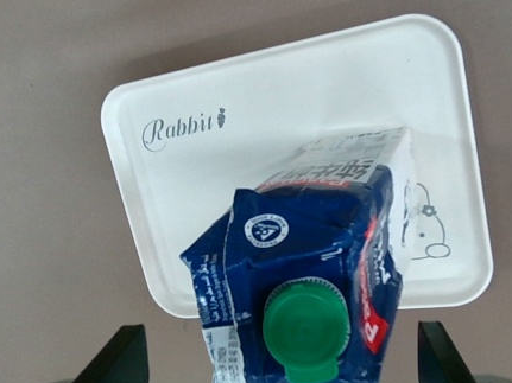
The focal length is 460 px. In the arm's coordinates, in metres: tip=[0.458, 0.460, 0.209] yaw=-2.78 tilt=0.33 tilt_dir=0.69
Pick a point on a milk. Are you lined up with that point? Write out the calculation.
Milk: pixel (298, 269)
Spot straight below the gripper: (282, 330)
Gap right in the image ≈ 0.003 m
Gap up in the image ≈ 0.019 m
Image right, in the arm's axes = (cos(yaw), sin(yaw)) = (cos(-2.78), sin(-2.78)) = (-0.935, -0.354)
Image up, in the arm's axes = (-sin(yaw), cos(yaw)) = (0.354, -0.935)
Move = gap right * image right + gap up * image up = 0.003 * (-0.935, -0.354) + 0.019 * (0.354, -0.935) = (0.004, -0.019) m
Target = tip + move = (0.458, 0.460) + (0.004, -0.019) = (0.462, 0.441) m
Distance to move = sqrt(0.004^2 + (-0.019)^2) = 0.019 m
Lined up (within 0.02 m)? 0.019 < 0.02, so yes
